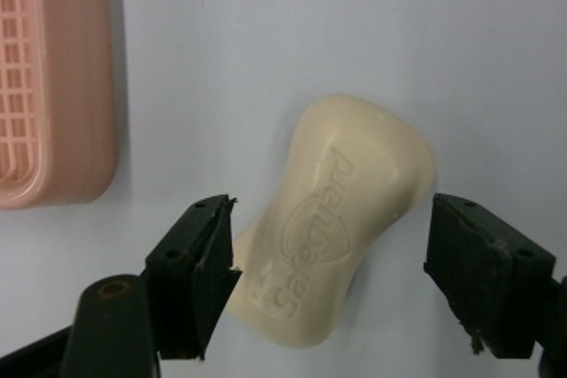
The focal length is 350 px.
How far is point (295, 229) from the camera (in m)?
0.121
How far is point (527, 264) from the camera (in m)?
0.067
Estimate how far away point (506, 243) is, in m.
0.072
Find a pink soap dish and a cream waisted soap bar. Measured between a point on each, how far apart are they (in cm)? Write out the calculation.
Pink soap dish: at (37, 126), depth ≈ 12.4 cm
Cream waisted soap bar: at (361, 166), depth ≈ 11.7 cm
Difference across the image ≈ 11.5 cm
Depth difference = 12.4 - 11.7 = 0.7 cm
Distance = √(difference across the image² + depth difference²) = √(11.5² + 0.7²) = 11.5 cm
